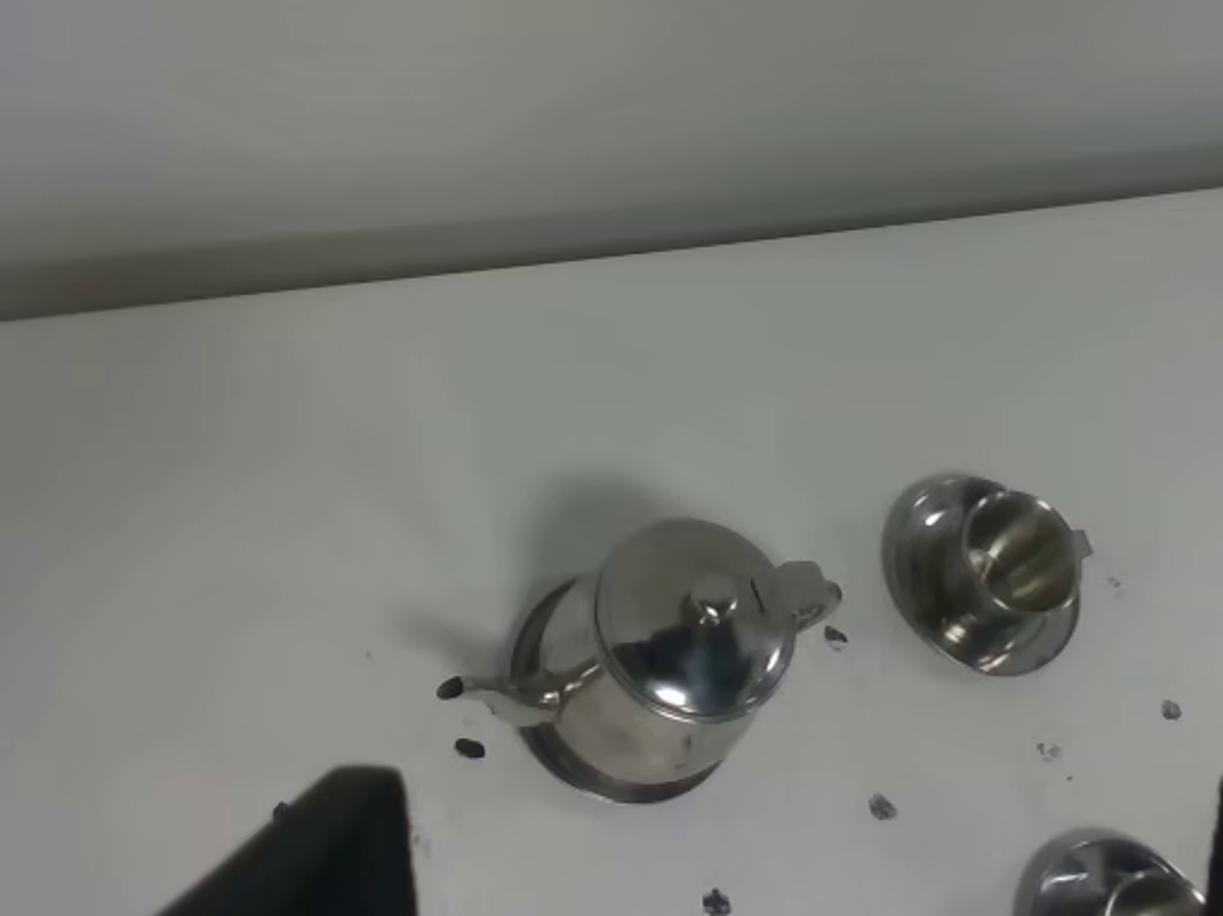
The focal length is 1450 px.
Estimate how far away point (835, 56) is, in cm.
67.1
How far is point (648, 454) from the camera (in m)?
0.621
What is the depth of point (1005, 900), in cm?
59.0
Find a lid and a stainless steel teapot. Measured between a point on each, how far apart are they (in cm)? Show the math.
Lid: pixel (696, 629), depth ~ 47.5 cm
Stainless steel teapot: pixel (641, 670), depth ~ 46.9 cm
Gap across the image ~ 2.1 cm
Depth gap = 47.5 - 46.9 = 0.6 cm
Total distance = sqrt(gap across the image**2 + depth gap**2) = sqrt(2.1**2 + 0.6**2) = 2.2 cm
